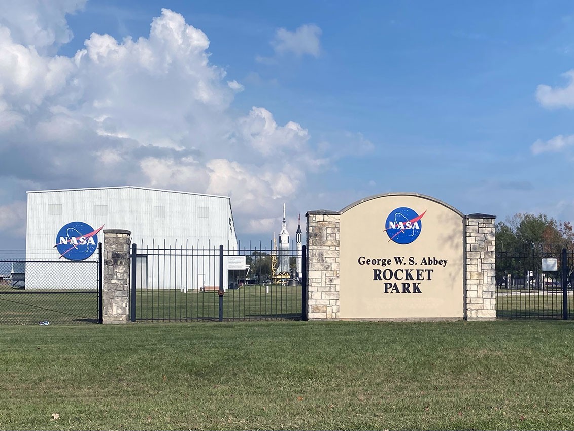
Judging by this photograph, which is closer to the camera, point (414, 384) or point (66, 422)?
point (66, 422)

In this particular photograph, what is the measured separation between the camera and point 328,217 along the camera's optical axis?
52.5 feet

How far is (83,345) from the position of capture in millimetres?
11085

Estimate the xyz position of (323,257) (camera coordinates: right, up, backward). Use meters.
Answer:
(0.97, -1.13, -15.89)

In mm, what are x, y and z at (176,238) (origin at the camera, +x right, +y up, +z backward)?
(-8679, -1783, -46685)

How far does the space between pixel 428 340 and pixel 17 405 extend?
7.67m

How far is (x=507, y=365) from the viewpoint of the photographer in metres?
9.70

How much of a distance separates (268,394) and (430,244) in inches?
379

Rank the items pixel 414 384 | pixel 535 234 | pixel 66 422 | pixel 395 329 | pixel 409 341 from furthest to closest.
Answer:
pixel 535 234 → pixel 395 329 → pixel 409 341 → pixel 414 384 → pixel 66 422

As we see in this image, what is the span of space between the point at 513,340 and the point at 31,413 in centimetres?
886

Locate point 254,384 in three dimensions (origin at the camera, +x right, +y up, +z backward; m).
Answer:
(-0.47, -2.42, -8.52)

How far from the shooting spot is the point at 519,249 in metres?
54.5

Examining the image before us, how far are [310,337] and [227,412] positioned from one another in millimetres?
5444

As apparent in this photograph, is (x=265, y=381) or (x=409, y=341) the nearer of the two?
(x=265, y=381)

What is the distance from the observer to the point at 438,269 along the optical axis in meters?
16.5

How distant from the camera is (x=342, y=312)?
16.0m

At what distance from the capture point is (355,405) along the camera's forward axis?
735 centimetres

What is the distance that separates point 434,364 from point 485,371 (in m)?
0.78

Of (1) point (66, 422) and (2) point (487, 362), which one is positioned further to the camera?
(2) point (487, 362)

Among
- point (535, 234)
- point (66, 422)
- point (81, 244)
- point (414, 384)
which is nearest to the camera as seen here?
point (66, 422)

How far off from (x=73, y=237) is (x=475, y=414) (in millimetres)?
42625

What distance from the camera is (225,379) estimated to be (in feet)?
28.9

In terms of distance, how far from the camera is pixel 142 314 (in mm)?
19801
